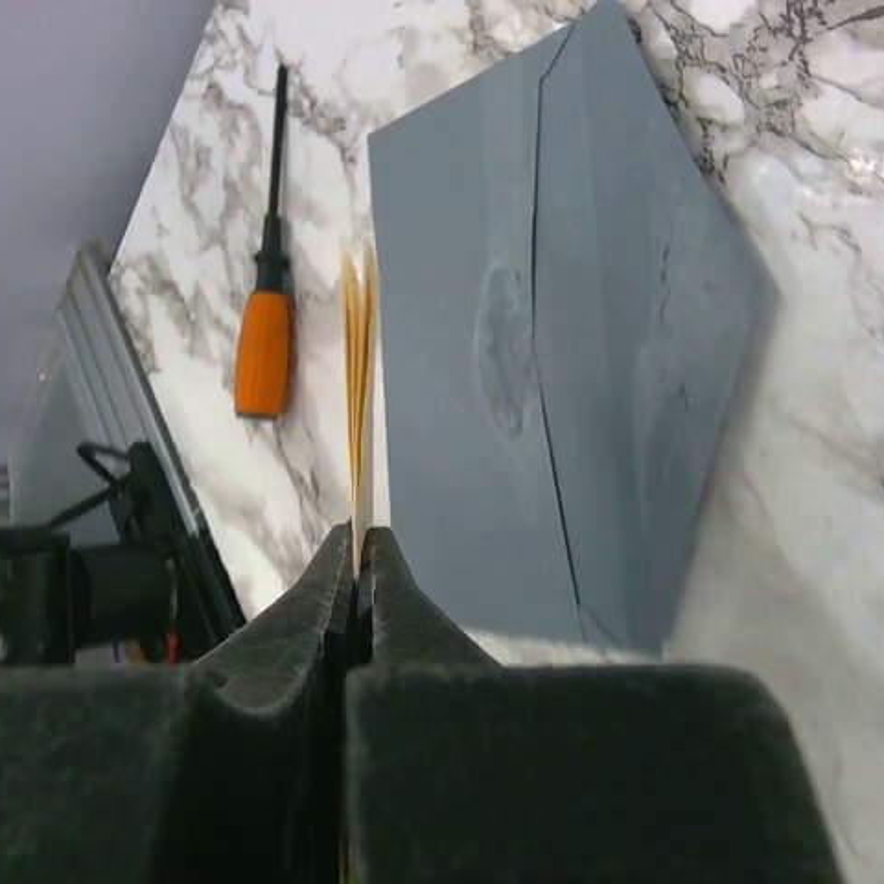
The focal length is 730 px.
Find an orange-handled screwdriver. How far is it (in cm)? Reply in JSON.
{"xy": [266, 330], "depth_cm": 36.3}
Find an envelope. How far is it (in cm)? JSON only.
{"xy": [577, 293], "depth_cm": 25.3}
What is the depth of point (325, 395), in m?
0.358
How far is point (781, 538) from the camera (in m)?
0.207
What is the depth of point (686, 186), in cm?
22.5
